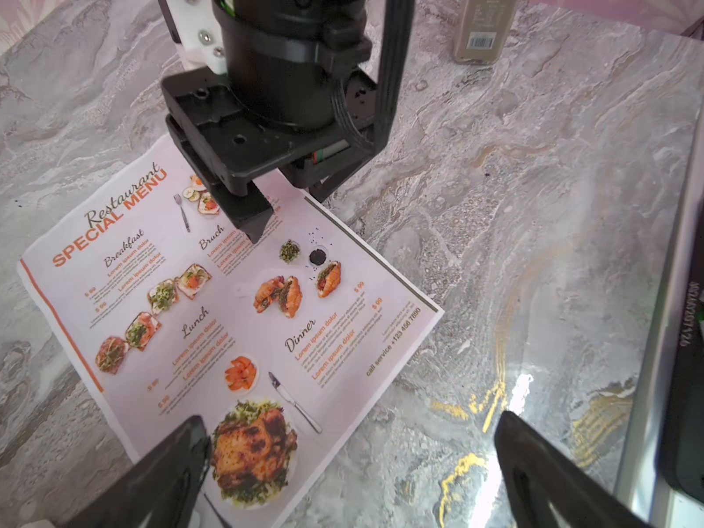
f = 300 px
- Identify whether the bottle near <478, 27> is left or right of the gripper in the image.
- right
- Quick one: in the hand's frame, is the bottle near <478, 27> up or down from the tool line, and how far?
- 14.2 cm up
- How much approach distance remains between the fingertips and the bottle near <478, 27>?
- 25.4 cm
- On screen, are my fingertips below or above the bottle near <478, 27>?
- below
